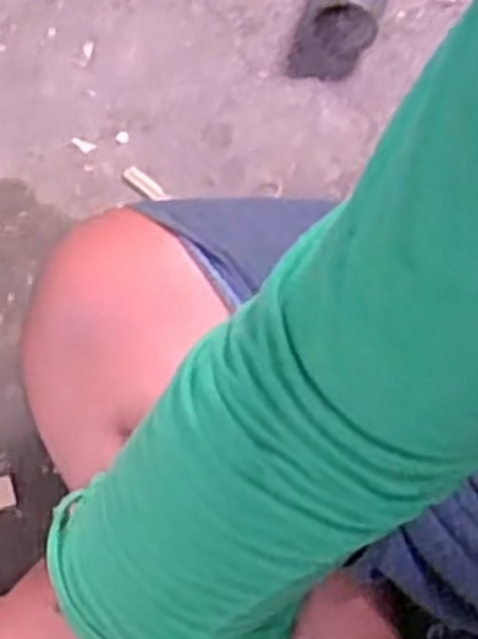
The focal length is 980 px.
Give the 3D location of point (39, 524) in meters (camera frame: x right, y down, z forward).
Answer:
(-0.137, 0.140, 0.665)

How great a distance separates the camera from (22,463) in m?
0.683

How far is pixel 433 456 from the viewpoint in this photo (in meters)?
0.370

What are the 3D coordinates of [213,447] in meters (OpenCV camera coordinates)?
(-0.011, 0.052, 0.399)

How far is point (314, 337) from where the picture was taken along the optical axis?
0.365 metres

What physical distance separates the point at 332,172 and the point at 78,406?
34.6cm

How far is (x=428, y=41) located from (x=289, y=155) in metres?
0.169

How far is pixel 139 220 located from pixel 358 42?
36.5 cm

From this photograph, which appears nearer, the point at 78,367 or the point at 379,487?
the point at 379,487

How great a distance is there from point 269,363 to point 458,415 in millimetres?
73

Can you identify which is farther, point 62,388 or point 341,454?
point 62,388

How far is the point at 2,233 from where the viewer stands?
2.508 ft

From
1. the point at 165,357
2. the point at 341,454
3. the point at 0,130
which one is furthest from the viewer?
the point at 0,130

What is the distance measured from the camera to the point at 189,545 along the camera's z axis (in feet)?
1.369

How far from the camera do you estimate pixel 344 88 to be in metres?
0.810

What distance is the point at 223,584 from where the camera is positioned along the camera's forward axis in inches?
16.59

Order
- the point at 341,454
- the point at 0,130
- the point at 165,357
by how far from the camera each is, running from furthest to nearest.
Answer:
the point at 0,130 > the point at 165,357 > the point at 341,454

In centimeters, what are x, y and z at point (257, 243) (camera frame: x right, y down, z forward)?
(0.9, -3.8, 49.7)

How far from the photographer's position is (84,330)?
0.506 meters

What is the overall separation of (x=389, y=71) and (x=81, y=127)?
0.260 meters

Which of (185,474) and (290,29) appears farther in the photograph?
(290,29)

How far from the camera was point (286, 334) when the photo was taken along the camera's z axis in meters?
0.376

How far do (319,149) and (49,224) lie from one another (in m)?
0.223
